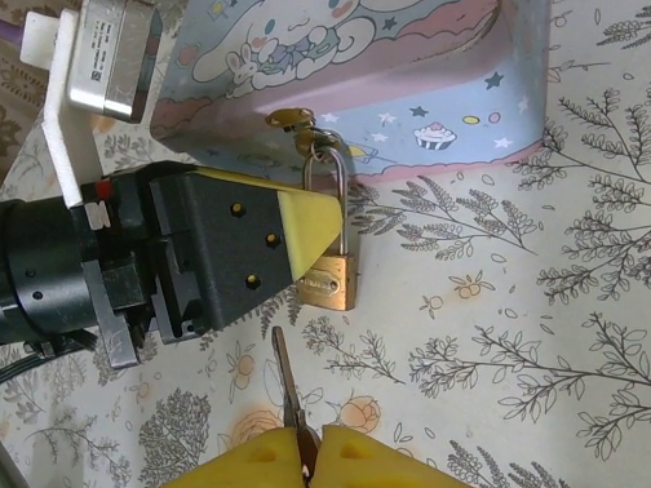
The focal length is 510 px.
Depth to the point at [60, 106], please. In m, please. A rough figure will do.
0.17

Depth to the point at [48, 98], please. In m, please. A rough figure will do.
0.17

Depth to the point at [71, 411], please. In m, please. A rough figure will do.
0.33

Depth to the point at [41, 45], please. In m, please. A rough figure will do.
0.19

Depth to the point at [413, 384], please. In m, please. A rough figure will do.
0.21

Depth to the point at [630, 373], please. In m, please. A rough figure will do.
0.17

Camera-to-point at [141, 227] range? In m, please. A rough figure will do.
0.18

